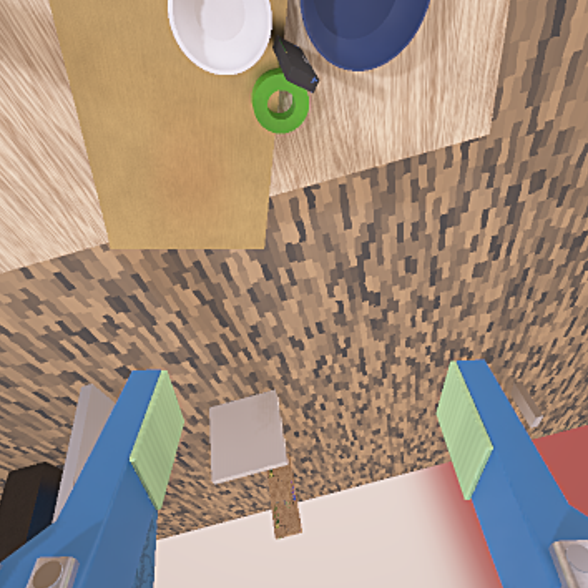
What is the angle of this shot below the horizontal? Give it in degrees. 44°.
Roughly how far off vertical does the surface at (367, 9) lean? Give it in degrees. 90°.
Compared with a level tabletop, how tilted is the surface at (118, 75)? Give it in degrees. 0°.
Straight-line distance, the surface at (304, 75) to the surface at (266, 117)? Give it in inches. 4.3 inches.
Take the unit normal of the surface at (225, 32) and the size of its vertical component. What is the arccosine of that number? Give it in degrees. 2°.
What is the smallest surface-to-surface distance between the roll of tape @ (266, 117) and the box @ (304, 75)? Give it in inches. 0.5 inches.
